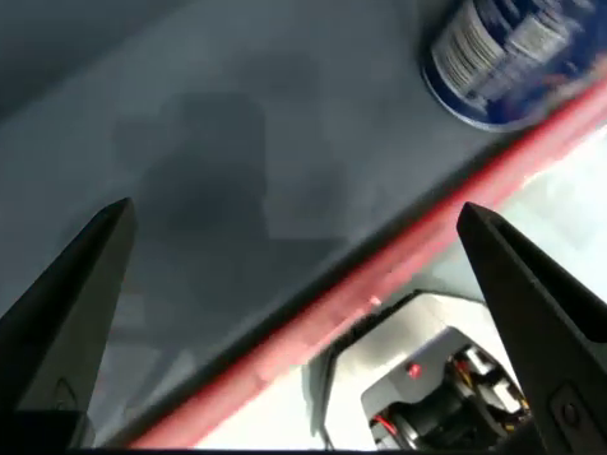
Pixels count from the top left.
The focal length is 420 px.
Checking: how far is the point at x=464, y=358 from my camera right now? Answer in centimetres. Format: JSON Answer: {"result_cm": 98.8}
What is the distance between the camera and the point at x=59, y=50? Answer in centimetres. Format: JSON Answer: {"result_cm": 18.2}
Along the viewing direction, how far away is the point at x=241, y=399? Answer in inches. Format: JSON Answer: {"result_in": 6.8}
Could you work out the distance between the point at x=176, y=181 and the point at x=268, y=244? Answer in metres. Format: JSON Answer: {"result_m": 0.048}
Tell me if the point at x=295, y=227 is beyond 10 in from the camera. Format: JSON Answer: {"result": false}
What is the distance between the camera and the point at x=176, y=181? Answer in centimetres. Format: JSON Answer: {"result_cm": 17.7}
